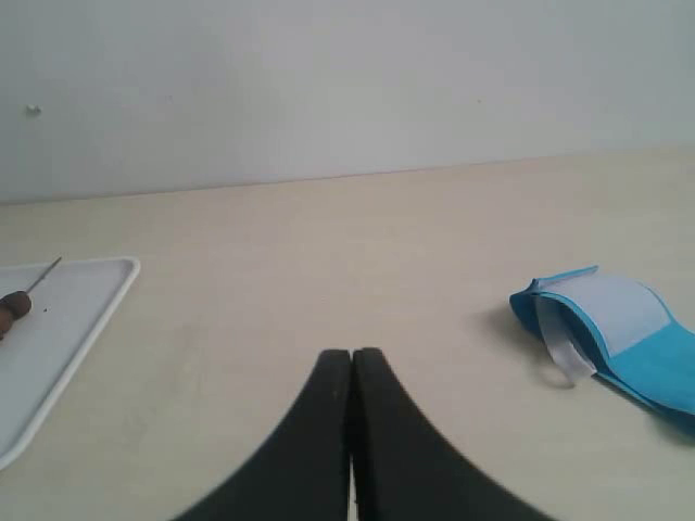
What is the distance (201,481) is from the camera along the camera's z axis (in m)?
0.327

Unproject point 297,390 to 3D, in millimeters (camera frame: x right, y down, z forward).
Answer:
(-35, 107, 381)

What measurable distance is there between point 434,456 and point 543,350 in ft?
1.125

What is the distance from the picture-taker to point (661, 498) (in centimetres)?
28.6

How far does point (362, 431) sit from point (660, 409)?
0.311 m

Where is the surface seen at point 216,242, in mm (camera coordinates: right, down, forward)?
(-139, 3, 578)

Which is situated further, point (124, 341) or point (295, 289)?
point (295, 289)

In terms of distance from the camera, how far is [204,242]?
58.0cm

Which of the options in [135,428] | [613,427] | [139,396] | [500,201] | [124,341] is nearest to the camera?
[613,427]

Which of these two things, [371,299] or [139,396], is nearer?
[139,396]

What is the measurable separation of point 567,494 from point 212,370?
0.826ft

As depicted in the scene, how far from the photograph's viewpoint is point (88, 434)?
0.366 metres

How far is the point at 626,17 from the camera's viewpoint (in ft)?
1.893

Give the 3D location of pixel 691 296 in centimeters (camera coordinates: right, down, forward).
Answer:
(27.0, 4.5, 42.3)

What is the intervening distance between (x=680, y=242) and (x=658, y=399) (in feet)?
0.708

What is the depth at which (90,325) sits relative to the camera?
46.8 cm

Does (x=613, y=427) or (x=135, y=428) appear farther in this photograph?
(x=135, y=428)

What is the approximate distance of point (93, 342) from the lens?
45.0cm

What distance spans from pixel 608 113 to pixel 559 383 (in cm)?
40.5

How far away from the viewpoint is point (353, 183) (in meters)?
0.673

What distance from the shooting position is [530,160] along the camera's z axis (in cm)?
67.9

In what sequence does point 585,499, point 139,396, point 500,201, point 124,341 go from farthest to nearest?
point 500,201, point 124,341, point 139,396, point 585,499

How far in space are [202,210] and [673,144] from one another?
57.8cm
